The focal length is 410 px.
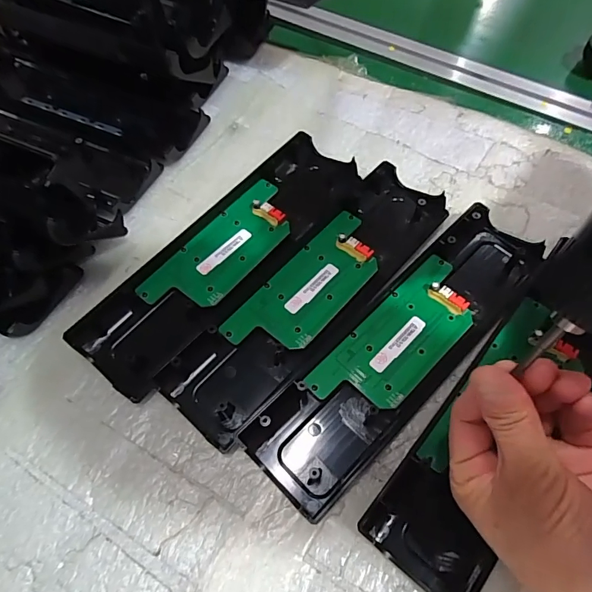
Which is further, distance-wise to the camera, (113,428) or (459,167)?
(459,167)

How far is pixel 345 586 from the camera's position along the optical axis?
21.1cm

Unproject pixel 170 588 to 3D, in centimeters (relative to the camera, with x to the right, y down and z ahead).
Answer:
(-6.9, 16.2, 21.4)

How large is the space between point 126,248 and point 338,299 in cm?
17.4

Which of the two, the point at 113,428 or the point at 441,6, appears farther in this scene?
the point at 441,6

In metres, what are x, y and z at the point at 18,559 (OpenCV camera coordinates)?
(-0.158, 0.150, 0.223)

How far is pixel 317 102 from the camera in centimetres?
40.7

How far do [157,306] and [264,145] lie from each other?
0.18 metres

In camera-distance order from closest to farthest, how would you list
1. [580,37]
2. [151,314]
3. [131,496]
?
[131,496] → [151,314] → [580,37]

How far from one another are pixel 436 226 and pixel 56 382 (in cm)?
30.1

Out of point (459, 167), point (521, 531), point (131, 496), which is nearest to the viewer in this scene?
point (521, 531)

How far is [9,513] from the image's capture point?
23.6cm

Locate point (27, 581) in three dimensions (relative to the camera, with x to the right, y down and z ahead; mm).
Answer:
(-149, 159, 217)

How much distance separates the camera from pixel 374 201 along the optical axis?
341 mm

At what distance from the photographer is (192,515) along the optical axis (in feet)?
0.76

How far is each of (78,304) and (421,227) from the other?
0.27 m

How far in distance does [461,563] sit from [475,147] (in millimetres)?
330

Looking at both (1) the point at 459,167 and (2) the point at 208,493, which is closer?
(2) the point at 208,493

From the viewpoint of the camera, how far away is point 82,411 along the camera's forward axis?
0.869ft

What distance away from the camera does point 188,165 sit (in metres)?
0.37

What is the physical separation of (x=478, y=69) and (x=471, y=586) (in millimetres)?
459

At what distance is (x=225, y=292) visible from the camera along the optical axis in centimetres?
29.4

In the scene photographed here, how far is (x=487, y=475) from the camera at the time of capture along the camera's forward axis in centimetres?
17.9
